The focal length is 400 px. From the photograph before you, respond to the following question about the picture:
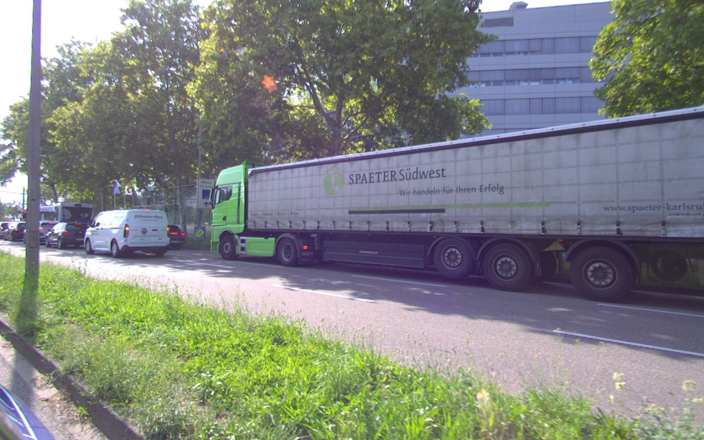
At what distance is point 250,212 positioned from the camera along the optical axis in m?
14.9

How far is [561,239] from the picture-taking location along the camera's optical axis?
851 cm

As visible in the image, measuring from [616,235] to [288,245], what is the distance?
30.7 feet

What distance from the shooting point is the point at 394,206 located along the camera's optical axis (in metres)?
11.0

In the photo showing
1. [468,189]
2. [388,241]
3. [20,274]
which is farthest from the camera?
[388,241]

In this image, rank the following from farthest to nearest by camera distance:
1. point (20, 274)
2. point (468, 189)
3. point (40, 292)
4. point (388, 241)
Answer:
point (388, 241)
point (468, 189)
point (20, 274)
point (40, 292)

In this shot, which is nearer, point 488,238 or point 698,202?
point 698,202

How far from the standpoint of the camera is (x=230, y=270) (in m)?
12.6

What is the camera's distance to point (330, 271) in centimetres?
1310

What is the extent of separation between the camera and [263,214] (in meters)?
14.5

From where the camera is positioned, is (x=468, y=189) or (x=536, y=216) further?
(x=468, y=189)

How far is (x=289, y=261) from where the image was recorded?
13527 mm

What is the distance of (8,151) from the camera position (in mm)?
43994

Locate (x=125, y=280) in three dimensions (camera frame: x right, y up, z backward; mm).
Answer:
(-5586, -1440, -9805)

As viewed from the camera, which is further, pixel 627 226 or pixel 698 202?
pixel 627 226

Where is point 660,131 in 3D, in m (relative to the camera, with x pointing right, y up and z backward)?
(5.58, 1.56, -7.48)

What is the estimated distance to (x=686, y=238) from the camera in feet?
23.9

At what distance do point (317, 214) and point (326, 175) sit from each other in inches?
48.8

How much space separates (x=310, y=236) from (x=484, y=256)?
731cm

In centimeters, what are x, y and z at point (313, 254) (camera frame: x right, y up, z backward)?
(-130, -116, -1385)

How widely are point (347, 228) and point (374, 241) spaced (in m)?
0.86

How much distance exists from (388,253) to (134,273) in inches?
281

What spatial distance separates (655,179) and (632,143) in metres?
0.76
